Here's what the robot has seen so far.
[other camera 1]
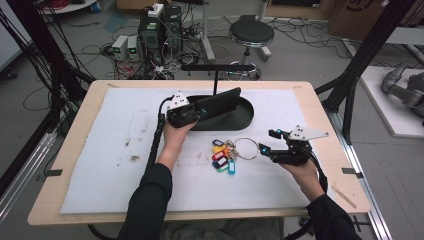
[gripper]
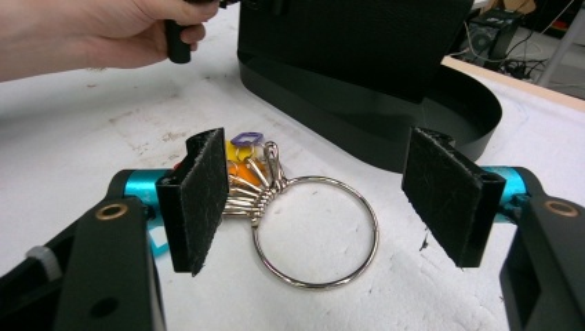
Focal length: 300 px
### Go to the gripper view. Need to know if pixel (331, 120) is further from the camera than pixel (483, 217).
yep

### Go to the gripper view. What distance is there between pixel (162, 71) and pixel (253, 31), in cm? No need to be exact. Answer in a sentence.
Going straight from pixel (162, 71) to pixel (253, 31) covers 15 centimeters.

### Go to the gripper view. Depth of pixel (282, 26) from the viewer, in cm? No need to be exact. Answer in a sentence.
Pixel (282, 26) sits 29 centimeters from the camera.

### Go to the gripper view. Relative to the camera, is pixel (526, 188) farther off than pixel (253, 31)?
nope

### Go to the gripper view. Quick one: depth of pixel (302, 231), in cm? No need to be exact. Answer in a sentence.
Pixel (302, 231) appears at a camera distance of 20 centimeters.

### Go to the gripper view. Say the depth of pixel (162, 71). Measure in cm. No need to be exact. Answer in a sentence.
Measured from the camera, pixel (162, 71) is 38 centimeters away.

